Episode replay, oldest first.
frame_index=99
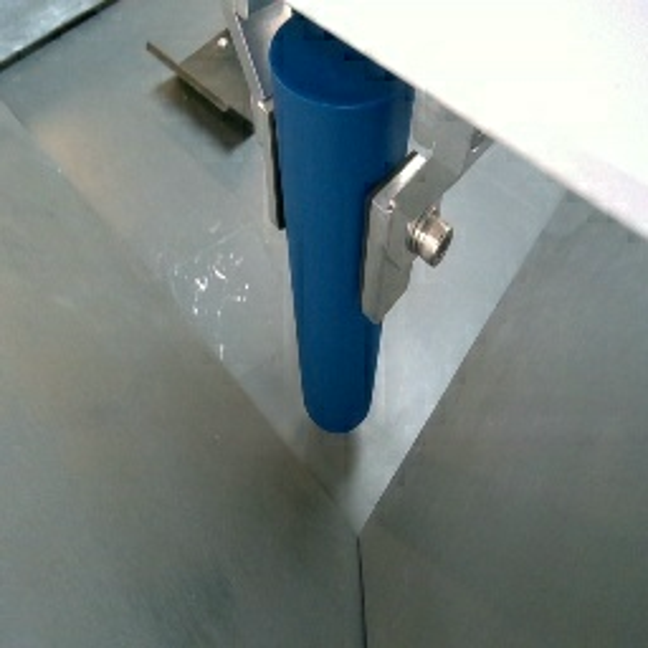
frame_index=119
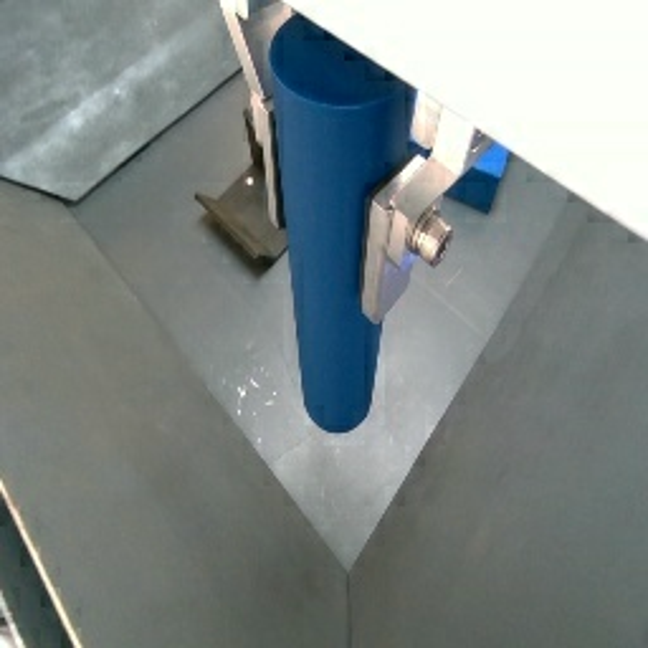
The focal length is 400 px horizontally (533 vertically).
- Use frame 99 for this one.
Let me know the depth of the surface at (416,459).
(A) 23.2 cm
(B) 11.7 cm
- A
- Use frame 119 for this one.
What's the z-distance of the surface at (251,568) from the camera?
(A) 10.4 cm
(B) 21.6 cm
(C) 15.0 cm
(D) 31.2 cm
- D
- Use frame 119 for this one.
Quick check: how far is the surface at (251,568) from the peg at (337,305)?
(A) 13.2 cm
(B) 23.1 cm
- B
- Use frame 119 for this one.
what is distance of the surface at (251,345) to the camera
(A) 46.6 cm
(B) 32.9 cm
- A
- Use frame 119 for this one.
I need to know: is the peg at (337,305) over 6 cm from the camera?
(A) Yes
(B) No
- A
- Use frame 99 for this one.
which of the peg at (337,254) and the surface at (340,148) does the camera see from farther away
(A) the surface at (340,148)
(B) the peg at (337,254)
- B
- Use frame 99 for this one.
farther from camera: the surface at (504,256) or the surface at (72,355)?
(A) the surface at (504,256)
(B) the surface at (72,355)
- A
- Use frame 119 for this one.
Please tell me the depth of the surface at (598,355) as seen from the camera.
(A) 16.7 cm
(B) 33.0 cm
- B
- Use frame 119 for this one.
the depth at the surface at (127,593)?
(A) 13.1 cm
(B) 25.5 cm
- B
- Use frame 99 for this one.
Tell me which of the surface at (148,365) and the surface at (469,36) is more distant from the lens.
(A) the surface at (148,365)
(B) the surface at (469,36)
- A
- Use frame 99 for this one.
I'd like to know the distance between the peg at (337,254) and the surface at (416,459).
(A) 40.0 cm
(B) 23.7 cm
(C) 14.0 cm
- C
